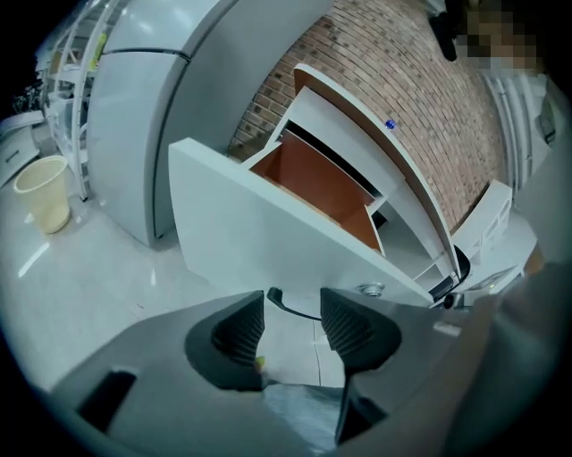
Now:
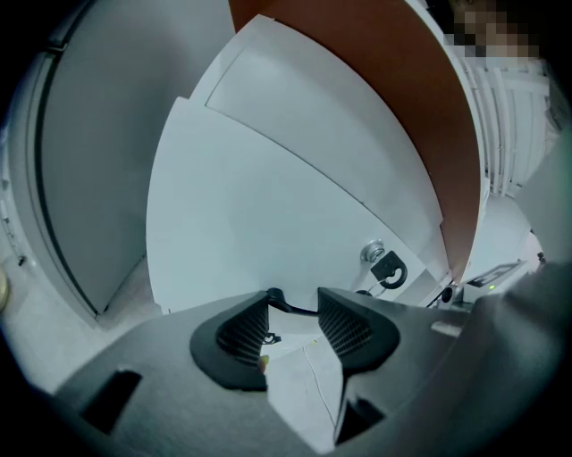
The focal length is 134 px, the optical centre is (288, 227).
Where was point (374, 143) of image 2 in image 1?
[342, 132]
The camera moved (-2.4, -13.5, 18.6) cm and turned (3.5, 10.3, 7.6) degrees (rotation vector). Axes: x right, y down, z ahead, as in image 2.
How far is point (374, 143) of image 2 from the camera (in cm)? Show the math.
In image 1: (342, 132)
Lens distortion: too large to triangulate
Estimated depth ~ 8.3 cm
